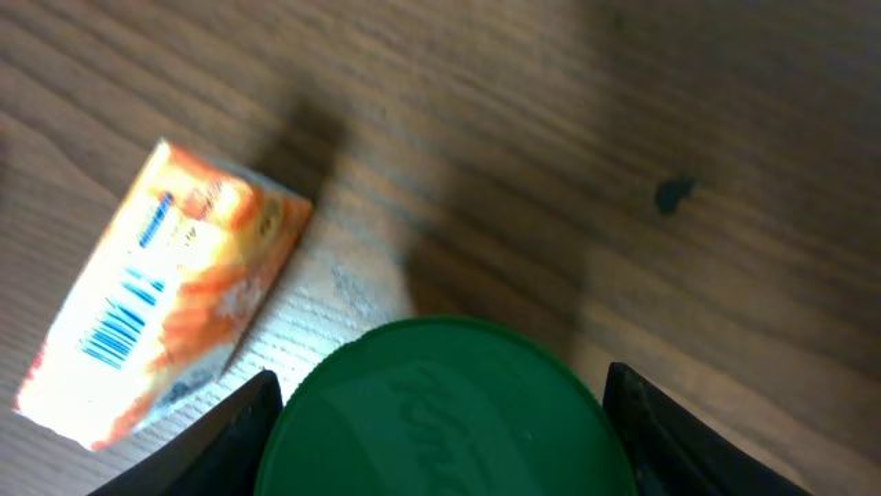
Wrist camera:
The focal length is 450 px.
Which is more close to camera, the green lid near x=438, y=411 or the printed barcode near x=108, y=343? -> green lid
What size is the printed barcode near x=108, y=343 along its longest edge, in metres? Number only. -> 0.023
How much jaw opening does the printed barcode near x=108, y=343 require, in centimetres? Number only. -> 1.0
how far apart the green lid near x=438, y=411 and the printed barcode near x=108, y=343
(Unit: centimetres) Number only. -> 8.4
